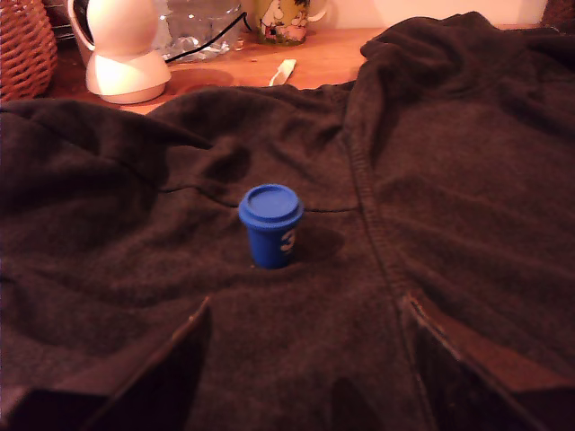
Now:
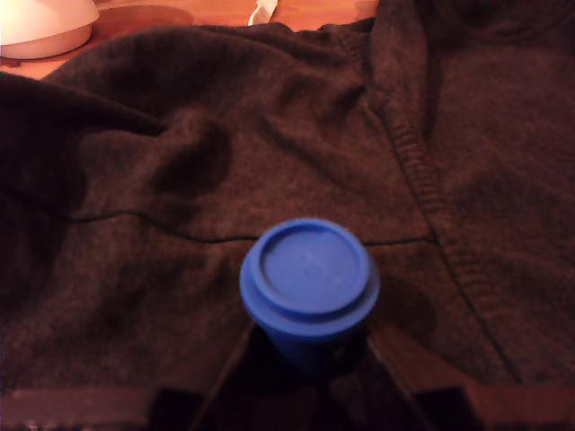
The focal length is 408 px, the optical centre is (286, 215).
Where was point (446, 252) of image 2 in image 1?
[365, 216]
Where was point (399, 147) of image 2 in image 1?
[353, 162]
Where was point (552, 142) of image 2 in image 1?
[457, 162]
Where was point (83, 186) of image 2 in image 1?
[167, 173]
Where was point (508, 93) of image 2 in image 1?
[440, 132]
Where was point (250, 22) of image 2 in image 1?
[270, 83]
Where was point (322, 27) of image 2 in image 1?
[320, 86]
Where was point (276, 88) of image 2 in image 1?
[280, 125]
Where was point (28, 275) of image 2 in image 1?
[140, 213]
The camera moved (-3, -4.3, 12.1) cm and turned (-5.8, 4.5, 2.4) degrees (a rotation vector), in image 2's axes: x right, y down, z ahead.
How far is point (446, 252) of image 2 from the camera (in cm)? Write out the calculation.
In image 1: (365, 216)
Lens distortion: small
Corrected for the turn = (365, 216) rotated by (5.8, -4.5, -2.4) degrees = (332, 172)
Disparity in x = 332 - 446 = -114 px
Pixels from centre = 332 - 286 = 46 px
Depth = (focal length * move right - pixels from centre * move ahead) / disparity = (408 * (-3) - 46 * 12.1) / (-114) = (-1224 - 556.6) / (-114) = -1780.6 / (-114) = 15.6 cm
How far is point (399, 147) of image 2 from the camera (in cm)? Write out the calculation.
In image 1: (353, 162)
Lens distortion: small
Corrected for the turn = (353, 162) rotated by (5.8, -4.5, -2.4) degrees = (318, 118)
Disparity in x = 318 - 399 = -81 px
Pixels from centre = 318 - 286 = 32 px
Depth = (focal length * move right - pixels from centre * move ahead) / disparity = (408 * (-3) - 32 * 12.1) / (-81) = (-1224 - 387.2) / (-81) = -1611.2 / (-81) = 19.9 cm
